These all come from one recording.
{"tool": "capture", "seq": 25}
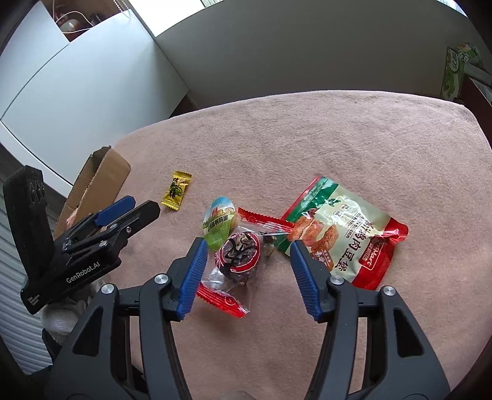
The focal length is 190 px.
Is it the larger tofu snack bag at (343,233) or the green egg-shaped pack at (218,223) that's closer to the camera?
The larger tofu snack bag is nearer the lens.
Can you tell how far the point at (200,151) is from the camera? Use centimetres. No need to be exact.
25 cm.
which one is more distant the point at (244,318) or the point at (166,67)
The point at (166,67) is more distant.
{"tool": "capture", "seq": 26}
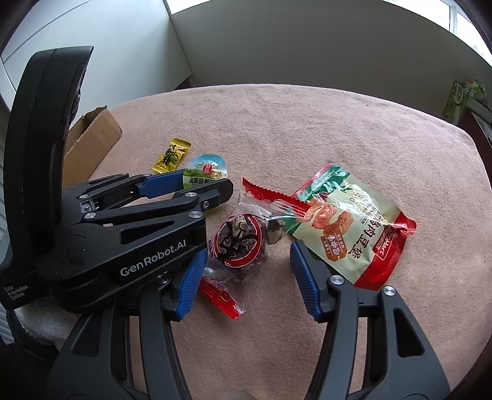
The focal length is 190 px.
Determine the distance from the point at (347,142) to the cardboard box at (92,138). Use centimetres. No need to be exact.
It comes to 35 cm.
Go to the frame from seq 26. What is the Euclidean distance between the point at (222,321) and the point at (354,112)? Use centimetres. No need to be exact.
About 25 cm apart.
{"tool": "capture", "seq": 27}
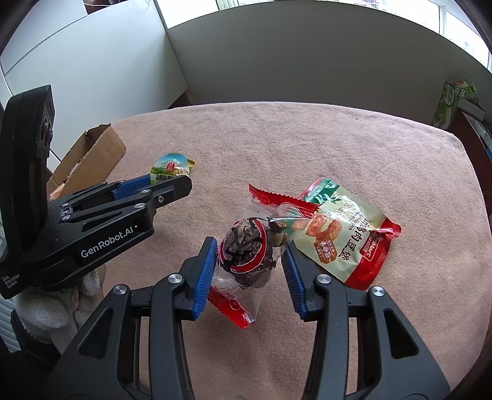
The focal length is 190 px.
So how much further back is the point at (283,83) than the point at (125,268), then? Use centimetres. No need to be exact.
Just about 45 cm.
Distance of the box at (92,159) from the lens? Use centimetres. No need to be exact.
Looks like 23 cm.
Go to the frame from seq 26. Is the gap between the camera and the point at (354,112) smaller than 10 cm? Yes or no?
No.
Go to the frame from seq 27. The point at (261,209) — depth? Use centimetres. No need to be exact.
The point at (261,209) sits about 12 cm away.
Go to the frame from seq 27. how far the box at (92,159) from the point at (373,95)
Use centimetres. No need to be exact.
My estimate is 83 cm.
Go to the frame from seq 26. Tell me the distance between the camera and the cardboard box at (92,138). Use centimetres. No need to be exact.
Estimated at 22 cm.
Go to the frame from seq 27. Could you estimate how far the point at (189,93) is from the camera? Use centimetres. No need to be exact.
Close to 77 cm.
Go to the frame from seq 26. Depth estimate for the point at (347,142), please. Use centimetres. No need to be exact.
Its depth is about 17 cm.
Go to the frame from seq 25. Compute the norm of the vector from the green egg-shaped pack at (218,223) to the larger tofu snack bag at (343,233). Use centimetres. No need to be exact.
Somewhere around 10 cm.
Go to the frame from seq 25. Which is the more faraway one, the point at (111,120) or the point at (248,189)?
The point at (111,120) lies farther out.
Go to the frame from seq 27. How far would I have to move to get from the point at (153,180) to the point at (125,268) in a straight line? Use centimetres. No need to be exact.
I'd say 10 cm.
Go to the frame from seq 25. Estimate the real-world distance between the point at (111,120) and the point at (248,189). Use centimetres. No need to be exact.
Around 55 cm.
